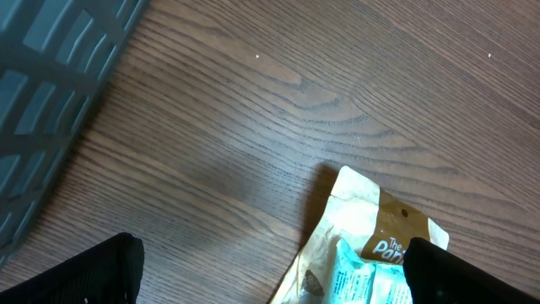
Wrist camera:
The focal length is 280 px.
How much lateral travel brings the tool tip in line with the brown paper pouch at <370, 214>?
a) left: 0.081 metres
b) right: 0.081 metres
b)
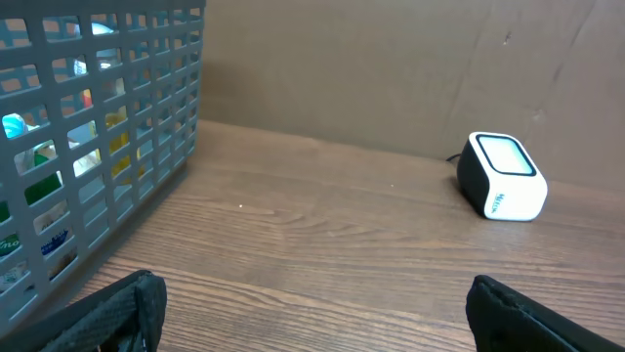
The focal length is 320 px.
How much lateral travel brings the tool tip in line with the basket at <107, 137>?
a) left: 0.166 metres
b) right: 0.166 metres
a)
